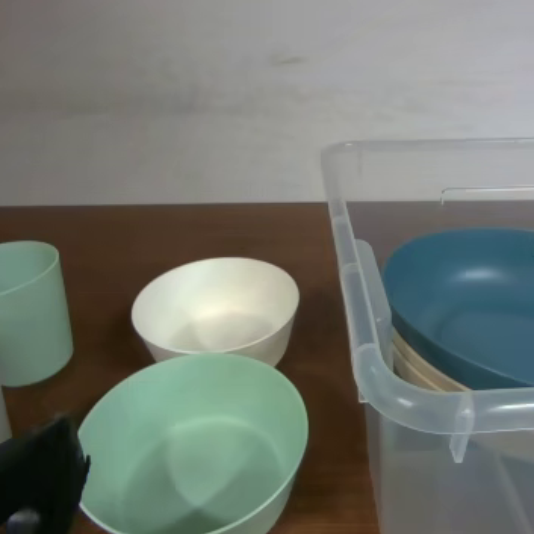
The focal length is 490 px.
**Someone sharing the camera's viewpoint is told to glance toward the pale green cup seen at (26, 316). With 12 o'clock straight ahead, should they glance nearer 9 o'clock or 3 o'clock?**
9 o'clock

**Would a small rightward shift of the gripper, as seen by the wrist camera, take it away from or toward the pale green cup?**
away from

